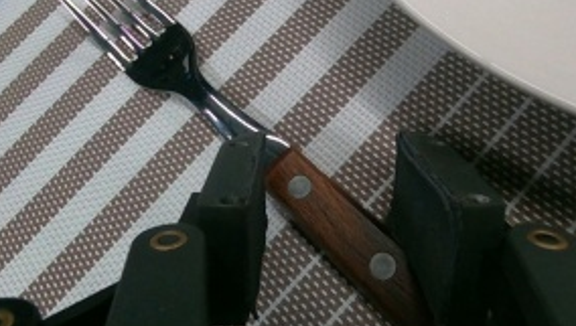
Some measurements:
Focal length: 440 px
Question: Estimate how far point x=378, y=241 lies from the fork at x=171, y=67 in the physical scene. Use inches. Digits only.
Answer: 3

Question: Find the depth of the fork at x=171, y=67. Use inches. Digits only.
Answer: 6

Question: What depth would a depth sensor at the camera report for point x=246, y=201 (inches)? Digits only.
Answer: 3

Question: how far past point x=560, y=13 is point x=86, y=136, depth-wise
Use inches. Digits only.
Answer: 2

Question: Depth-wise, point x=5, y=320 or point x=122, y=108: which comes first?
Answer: point x=5, y=320

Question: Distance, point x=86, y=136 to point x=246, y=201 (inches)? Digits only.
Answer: 4

